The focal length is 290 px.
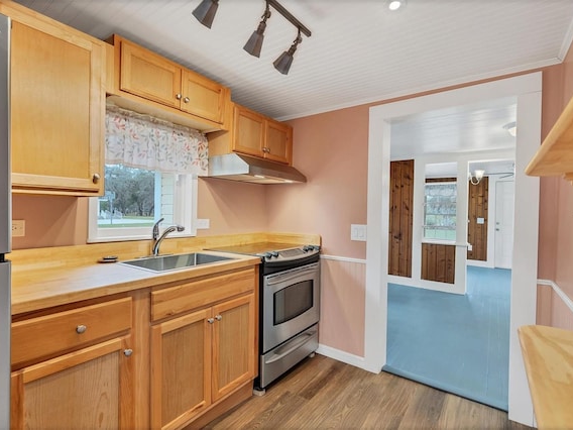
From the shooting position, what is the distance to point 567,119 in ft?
1.22

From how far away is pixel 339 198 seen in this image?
2668 millimetres

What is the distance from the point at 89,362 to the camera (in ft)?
4.13

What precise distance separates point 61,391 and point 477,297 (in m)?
5.11

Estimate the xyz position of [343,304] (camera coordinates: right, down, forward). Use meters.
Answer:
(0.51, 0.80, 2.61)

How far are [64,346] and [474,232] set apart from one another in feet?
26.3

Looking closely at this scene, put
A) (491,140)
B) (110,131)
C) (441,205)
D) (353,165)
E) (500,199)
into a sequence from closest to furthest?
(110,131) → (353,165) → (491,140) → (441,205) → (500,199)

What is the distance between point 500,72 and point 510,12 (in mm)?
618

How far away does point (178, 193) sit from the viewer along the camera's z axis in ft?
8.05

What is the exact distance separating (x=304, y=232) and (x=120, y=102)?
1844mm

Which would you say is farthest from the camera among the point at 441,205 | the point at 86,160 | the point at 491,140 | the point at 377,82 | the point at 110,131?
the point at 441,205

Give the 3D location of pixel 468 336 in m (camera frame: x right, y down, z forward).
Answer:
(1.91, 1.28, 3.04)

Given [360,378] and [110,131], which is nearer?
[110,131]

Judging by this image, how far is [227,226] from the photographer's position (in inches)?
109

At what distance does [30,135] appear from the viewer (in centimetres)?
134

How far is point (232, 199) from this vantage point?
9.21ft

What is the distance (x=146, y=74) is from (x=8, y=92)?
1049 millimetres

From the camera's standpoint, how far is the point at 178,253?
7.34ft

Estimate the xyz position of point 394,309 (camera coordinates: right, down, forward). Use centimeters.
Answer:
(144, 126, 385)

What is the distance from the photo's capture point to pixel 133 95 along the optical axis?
66.8 inches

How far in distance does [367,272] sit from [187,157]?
1763mm

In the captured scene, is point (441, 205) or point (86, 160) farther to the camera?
point (441, 205)

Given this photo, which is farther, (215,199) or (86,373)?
(215,199)
